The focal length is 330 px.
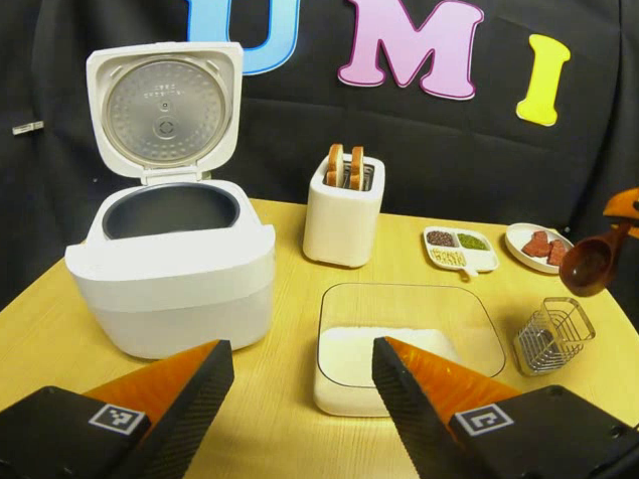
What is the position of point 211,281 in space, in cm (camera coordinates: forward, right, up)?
(28.5, -9.9, -4.6)

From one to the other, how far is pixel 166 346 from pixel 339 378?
200mm

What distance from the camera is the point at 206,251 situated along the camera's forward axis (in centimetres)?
28.8

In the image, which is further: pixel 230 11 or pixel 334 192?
pixel 230 11

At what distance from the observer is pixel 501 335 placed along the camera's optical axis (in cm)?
44.0

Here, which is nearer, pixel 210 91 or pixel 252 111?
pixel 210 91

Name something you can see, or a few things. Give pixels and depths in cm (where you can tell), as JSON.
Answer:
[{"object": "spoon", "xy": [594, 261]}, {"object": "table", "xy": [277, 474]}, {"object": "wire holder", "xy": [552, 333]}, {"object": "toaster", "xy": [344, 212], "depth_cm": 50.8}, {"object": "rice tray", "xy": [353, 365], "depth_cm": 36.0}, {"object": "small sectioned dish", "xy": [459, 250], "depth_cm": 62.8}]

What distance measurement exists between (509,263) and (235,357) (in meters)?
0.574

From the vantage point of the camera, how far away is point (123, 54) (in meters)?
0.311

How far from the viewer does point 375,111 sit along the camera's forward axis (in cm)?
70.3

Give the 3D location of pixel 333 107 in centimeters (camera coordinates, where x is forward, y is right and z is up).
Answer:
(70.0, 3.7, 35.3)

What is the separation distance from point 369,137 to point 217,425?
2.382ft

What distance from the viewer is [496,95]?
0.659 meters

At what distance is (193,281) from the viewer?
27.7 centimetres

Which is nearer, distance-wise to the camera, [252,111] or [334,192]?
[334,192]

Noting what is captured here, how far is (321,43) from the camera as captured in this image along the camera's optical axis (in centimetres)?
61.2

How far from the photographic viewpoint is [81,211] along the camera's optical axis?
2.697ft

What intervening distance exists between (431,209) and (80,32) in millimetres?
1171
